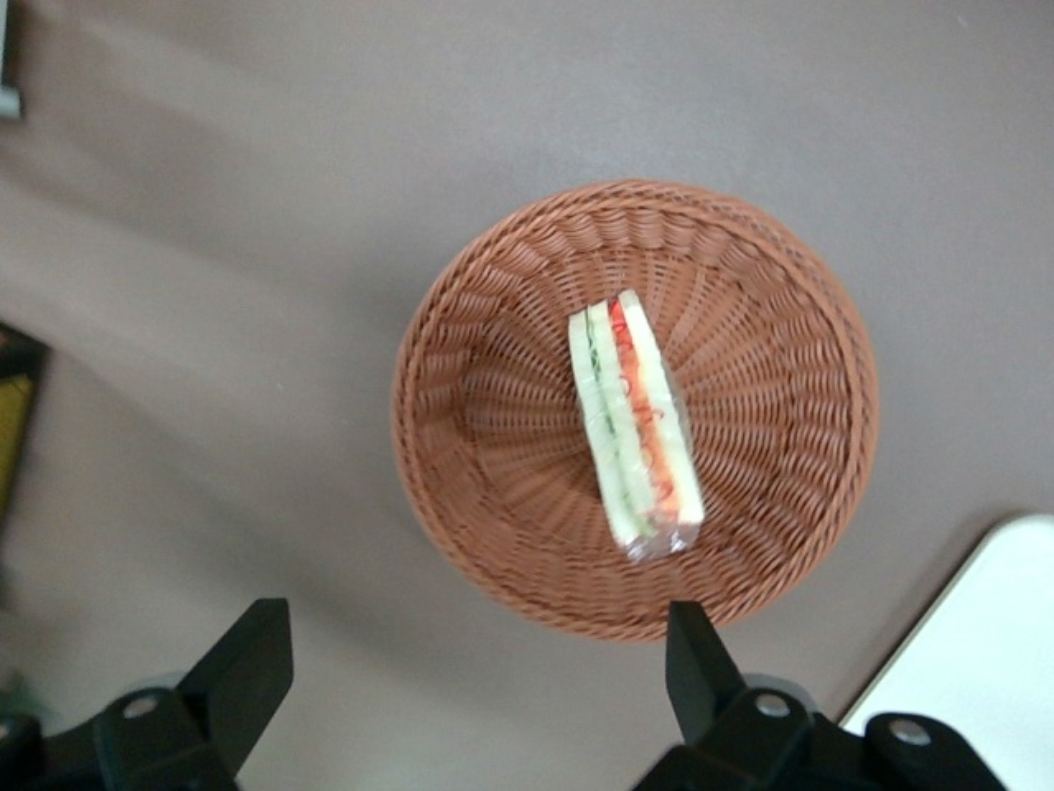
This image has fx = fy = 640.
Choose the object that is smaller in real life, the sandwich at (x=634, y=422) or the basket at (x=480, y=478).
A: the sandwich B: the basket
A

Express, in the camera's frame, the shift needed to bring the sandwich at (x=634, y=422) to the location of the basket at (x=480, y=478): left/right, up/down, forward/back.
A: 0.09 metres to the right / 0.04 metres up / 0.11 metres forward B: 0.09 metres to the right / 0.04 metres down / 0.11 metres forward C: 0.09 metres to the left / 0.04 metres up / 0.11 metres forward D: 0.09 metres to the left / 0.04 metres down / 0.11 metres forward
D

